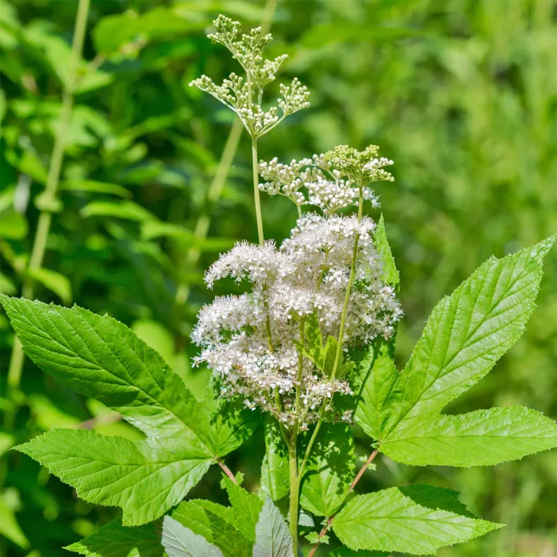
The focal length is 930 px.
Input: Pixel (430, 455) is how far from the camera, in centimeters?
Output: About 32.4 centimeters from the camera.
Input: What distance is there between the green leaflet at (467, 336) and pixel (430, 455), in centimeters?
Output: Best guess: 4.8 centimeters.
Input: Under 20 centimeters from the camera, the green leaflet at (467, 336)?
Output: nope
